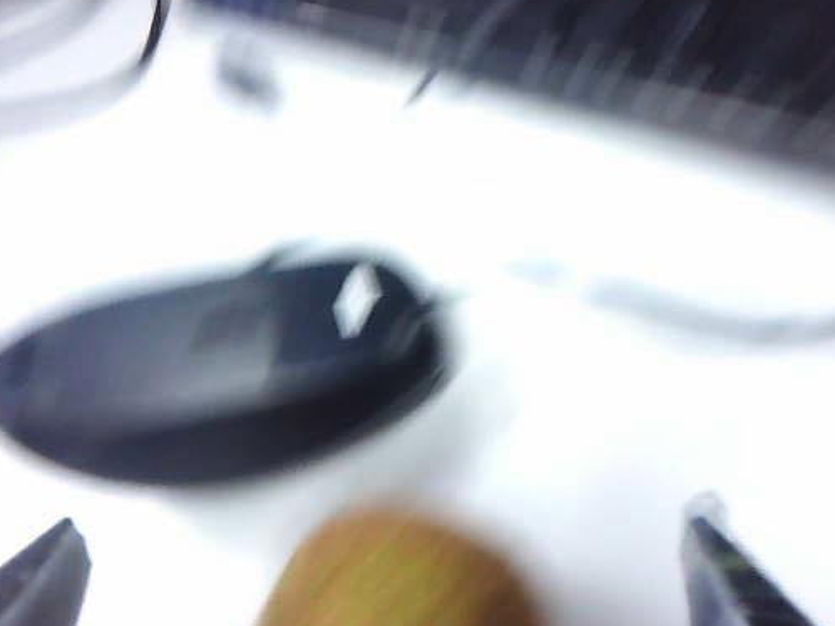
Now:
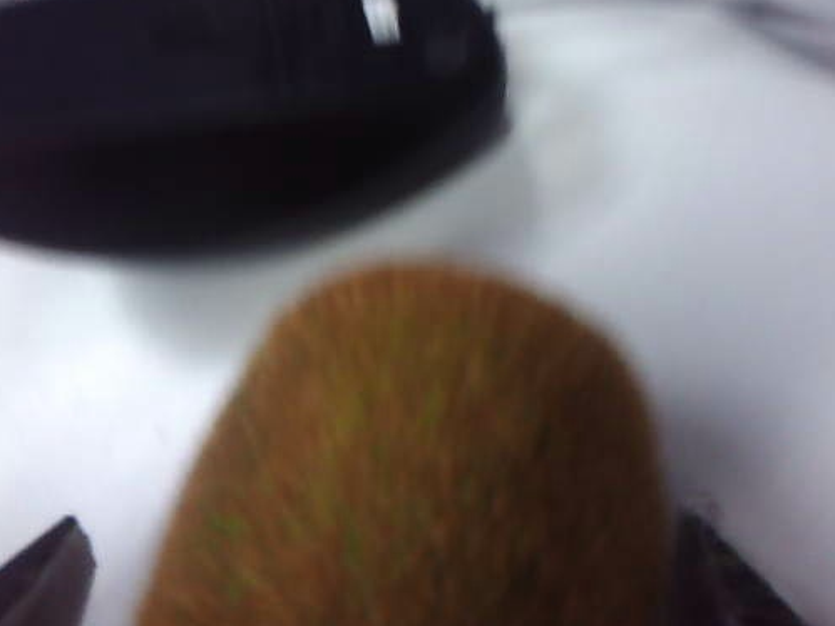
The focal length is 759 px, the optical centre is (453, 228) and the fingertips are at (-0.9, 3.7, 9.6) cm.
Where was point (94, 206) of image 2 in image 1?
[160, 457]
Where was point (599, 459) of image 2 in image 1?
out of view
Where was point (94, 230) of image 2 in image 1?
[159, 473]
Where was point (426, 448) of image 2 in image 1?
out of view
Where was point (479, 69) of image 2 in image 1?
[422, 346]
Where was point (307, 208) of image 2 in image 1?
[307, 448]
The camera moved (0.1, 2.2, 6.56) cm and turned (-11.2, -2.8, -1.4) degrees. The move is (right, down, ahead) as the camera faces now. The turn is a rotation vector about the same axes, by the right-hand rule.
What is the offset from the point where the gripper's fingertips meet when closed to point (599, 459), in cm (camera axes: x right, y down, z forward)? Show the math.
Match in image 1: out of view, so can't triangulate
Depth ≈ 7.8 cm
Right of the camera = (x - centre x) × depth / focal length = (599 - 453) × 7.8 / 759 = 1.5 cm
Down from the camera = (y - centre y) × depth / focal length = (459 - 228) × 7.8 / 759 = 2.4 cm
Offset = (right, down, depth) - fingertips = (1.5, 2.4, 7.8) - (-0.9, 3.7, 9.6) = (2.4, -1.3, -1.8) cm
Between the fingers? no
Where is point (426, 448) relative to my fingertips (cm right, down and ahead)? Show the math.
Match in image 1: out of view, so can't triangulate
Depth ≈ 7.0 cm
Right of the camera = (x - centre x) × depth / focal length = (426 - 453) × 7.0 / 759 = -0.2 cm
Down from the camera = (y - centre y) × depth / focal length = (448 - 228) × 7.0 / 759 = 2.0 cm
Offset = (right, down, depth) - fingertips = (-0.2, 2.0, 7.0) - (-0.9, 3.7, 9.6) = (0.7, -1.7, -2.6) cm
Between the fingers? no
